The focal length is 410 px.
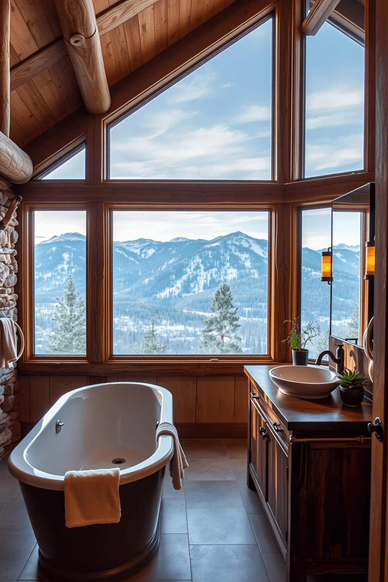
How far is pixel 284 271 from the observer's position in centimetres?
386

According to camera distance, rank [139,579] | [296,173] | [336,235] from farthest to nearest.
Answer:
[296,173] → [336,235] → [139,579]

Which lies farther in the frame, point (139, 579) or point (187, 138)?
point (187, 138)

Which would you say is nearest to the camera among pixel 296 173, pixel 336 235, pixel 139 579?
pixel 139 579

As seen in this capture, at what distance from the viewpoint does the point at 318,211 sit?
3.70 m

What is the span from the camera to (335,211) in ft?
9.77

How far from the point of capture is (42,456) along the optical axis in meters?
2.50

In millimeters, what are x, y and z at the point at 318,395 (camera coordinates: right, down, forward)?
(662, 554, 2174)

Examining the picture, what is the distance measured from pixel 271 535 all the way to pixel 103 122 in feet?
11.9

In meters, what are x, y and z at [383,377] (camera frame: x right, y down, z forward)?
(0.59, 0.27, 1.28)

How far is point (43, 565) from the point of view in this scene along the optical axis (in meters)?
2.11

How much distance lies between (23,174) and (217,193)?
1.71 m

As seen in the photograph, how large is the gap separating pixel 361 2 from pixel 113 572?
4.38 meters

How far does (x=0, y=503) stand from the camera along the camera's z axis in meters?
2.76

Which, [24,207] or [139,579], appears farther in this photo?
[24,207]

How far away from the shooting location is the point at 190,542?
2.37m

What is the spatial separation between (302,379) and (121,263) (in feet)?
7.08

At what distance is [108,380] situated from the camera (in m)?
3.86

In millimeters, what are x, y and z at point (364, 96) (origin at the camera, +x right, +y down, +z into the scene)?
(1385, -1575, 3330)

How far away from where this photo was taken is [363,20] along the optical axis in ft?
11.0

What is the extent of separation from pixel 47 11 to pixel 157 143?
4.60ft

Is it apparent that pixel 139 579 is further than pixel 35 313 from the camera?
No

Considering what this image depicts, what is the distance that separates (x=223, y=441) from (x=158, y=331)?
3.94ft
